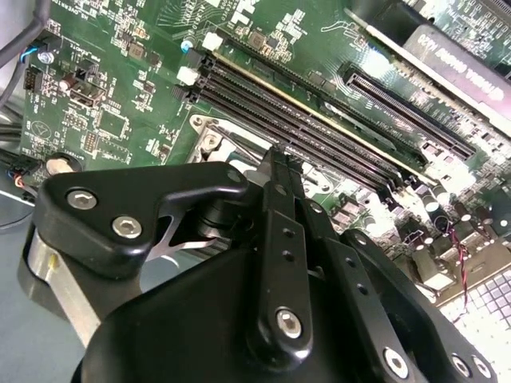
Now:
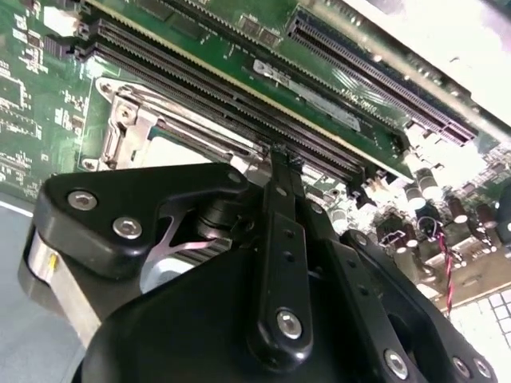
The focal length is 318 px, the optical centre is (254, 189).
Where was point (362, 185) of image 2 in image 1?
[392, 193]
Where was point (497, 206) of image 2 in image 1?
[490, 208]
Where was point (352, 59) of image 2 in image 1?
[390, 100]
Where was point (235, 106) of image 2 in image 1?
[297, 134]
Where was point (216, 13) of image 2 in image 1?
[294, 70]
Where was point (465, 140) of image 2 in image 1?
[467, 155]
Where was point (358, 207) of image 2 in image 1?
[390, 210]
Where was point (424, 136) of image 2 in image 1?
[436, 154]
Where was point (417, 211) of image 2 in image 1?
[432, 213]
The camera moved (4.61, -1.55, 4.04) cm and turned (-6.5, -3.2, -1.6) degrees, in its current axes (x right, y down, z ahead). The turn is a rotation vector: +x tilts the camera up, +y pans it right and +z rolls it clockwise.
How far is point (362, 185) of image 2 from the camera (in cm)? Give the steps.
In image 1: (392, 193)
Lens distortion: small
Without the rotation = (392, 193) rotated by (6.5, 3.2, 1.6) degrees = (415, 161)
Disparity in x = 415 - 362 = 53 px
Pixels from centre = 415 - 254 = 161 px
Depth = (focal length * move right - pixels from centre * move ahead) / disparity = (318 * 4.61 - 161 * 4.04) / 53 = (1465.98 - 650.44) / 53 = 815.54 / 53 = 15.4 cm
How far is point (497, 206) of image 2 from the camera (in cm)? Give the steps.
In image 1: (490, 208)
Lens distortion: small
Without the rotation = (490, 208) rotated by (6.5, 3.2, 1.6) degrees = (518, 179)
Disparity in y = 179 - 206 = -27 px
Pixels from centre = 179 - 189 = -10 px
Depth = (focal length * move down - pixels from centre * move ahead) / disparity = (318 * (-1.55) - (-10) * 4.04) / (-27) = (-492.9 - (-40.4)) / (-27) = -452.5 / (-27) = 16.8 cm
